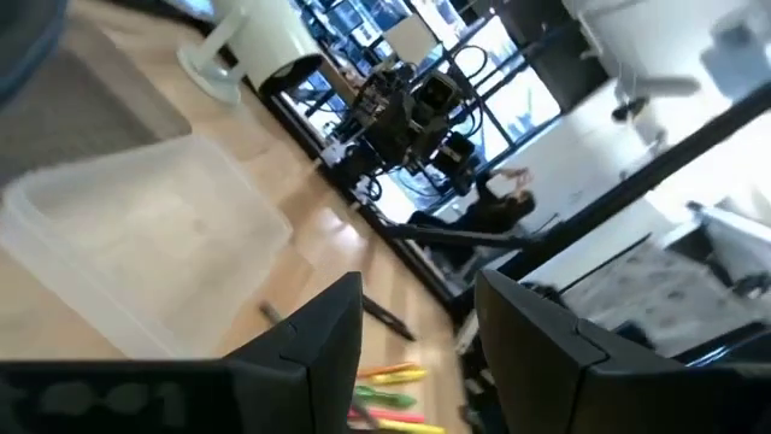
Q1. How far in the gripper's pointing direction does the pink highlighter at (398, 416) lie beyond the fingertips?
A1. 21.9 cm

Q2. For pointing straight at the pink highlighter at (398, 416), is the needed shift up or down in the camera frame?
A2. Down

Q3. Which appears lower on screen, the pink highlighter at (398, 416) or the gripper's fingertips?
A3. The pink highlighter at (398, 416)

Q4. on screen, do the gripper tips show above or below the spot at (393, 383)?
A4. Above

